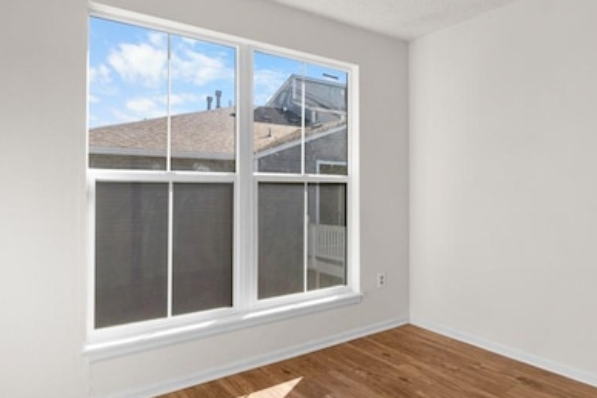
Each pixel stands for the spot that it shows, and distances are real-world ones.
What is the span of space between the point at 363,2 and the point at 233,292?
2.23m

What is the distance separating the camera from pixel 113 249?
2839 millimetres

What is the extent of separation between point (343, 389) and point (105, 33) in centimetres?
252

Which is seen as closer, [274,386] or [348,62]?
[274,386]

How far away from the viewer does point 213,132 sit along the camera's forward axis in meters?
3.14

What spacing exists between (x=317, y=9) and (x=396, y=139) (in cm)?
125

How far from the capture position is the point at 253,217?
10.7ft

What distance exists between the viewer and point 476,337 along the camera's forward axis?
3.35 metres

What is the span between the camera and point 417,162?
3.88 metres

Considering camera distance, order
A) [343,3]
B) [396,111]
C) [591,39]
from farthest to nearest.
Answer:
1. [396,111]
2. [343,3]
3. [591,39]

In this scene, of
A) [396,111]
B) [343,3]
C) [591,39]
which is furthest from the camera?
[396,111]

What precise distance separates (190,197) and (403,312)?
6.96ft

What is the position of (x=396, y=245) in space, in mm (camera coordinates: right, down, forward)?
(871, 403, 3907)

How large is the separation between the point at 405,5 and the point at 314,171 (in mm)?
1406

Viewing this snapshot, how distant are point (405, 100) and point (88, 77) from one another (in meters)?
2.44

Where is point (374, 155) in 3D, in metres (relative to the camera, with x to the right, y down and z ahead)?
(0.66, -0.36, 3.76)

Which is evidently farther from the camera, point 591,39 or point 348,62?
point 348,62

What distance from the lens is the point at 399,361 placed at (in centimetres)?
311

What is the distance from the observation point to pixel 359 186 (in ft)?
12.1

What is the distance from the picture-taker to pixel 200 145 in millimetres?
3089

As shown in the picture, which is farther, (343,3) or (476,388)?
(343,3)

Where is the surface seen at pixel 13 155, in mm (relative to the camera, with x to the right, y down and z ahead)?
(-1377, -216, 2468)

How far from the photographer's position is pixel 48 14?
2536 mm
